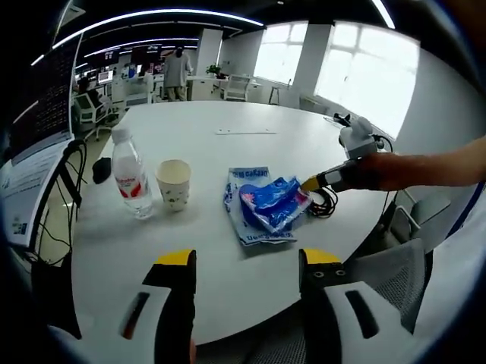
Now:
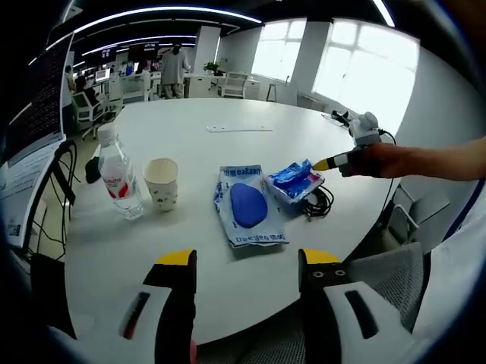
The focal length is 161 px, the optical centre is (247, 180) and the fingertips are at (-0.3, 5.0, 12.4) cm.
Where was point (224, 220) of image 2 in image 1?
[234, 219]
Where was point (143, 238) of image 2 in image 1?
[154, 237]
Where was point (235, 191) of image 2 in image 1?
[243, 192]
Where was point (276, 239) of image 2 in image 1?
[284, 237]
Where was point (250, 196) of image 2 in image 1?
[259, 196]
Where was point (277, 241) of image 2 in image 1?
[286, 239]
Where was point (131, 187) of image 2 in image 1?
[144, 187]
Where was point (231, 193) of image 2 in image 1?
[240, 194]
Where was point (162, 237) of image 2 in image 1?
[173, 237]
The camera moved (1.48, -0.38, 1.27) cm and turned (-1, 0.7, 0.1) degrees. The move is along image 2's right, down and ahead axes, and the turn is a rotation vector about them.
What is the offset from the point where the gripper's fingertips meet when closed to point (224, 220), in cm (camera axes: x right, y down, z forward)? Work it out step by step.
Match in image 1: (234, 219)
Lens distortion: small
Corrected for the turn = (234, 219) rotated by (1, -0.7, -0.1) degrees = (232, 216)
Disparity in x = 232 - 224 = 8 px, too small to triangulate
Estimated depth ≈ 28.2 cm
Right of the camera ≈ -4.3 cm
Down from the camera ≈ 7.1 cm
Offset = (right, down, depth) - fingertips = (-4.3, 7.1, 28.2) - (-0.3, 5.0, 12.4) = (-4.0, 2.1, 15.8) cm
If I closed now, would that point be between the fingertips? no
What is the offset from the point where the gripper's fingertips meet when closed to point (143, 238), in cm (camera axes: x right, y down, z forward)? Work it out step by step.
Match in image 1: (154, 237)
Lens distortion: too large to triangulate
Estimated depth ≈ 22.1 cm
Right of the camera ≈ -18.1 cm
Down from the camera ≈ 10.0 cm
Offset = (right, down, depth) - fingertips = (-18.1, 10.0, 22.1) - (-0.3, 5.0, 12.4) = (-17.8, 5.0, 9.7) cm
If I closed now, would that point be between the fingertips? no
